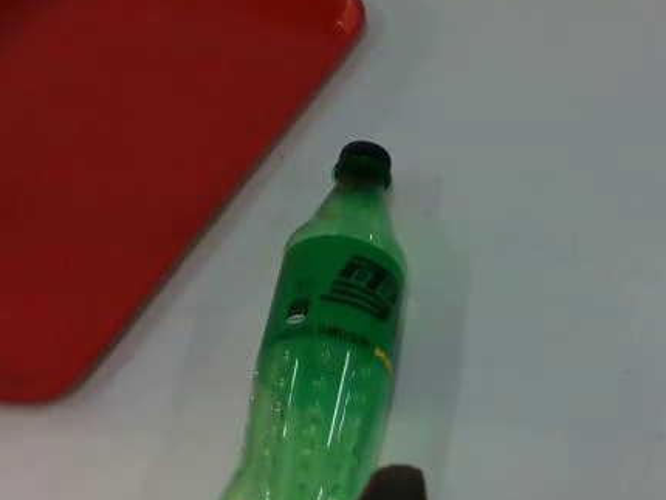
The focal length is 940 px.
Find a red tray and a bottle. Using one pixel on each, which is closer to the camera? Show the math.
Red tray: pixel (151, 51), depth: about 62.7 cm
Bottle: pixel (322, 380), depth: about 39.5 cm
Comparison: 39.5 < 62.7
Closer to the camera: bottle
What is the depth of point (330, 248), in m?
0.440
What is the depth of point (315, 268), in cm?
43.2
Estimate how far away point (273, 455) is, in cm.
38.3
